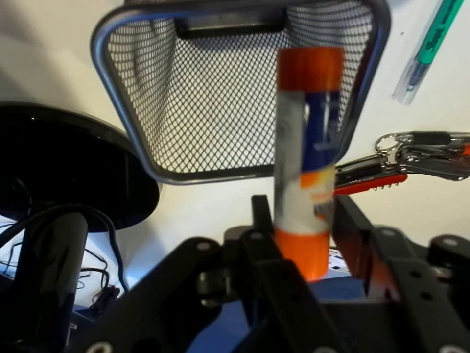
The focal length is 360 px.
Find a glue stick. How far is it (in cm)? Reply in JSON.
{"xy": [308, 65], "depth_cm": 12.5}
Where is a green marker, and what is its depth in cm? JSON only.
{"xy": [415, 72], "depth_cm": 26.7}
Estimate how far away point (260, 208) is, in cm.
15.1
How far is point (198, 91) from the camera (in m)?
0.210
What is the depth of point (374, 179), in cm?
37.7
